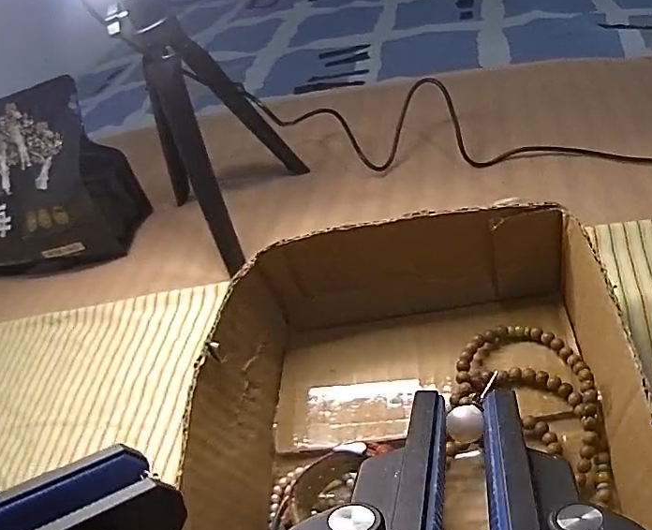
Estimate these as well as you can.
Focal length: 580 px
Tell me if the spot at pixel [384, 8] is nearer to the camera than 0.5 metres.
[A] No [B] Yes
A
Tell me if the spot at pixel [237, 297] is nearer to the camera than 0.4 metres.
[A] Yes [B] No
A
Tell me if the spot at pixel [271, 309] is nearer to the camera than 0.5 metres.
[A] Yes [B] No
A
